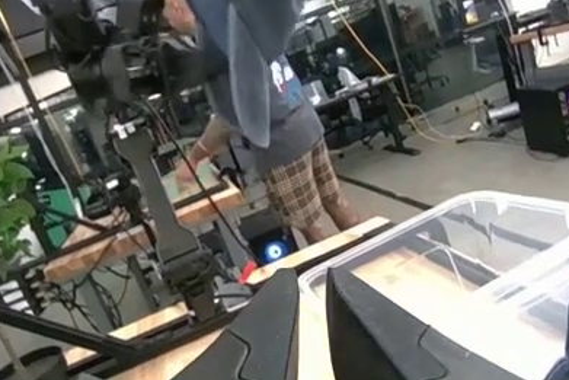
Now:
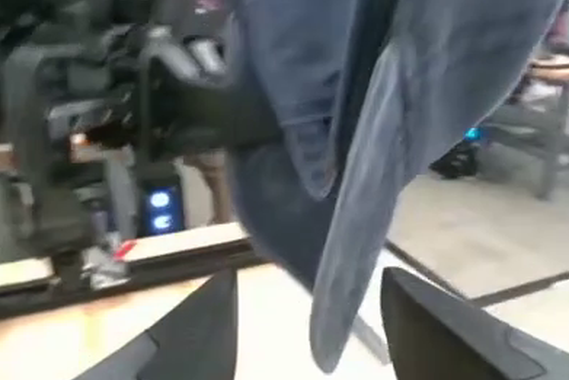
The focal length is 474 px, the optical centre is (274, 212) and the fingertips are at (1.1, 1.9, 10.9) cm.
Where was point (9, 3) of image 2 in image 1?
[85, 44]
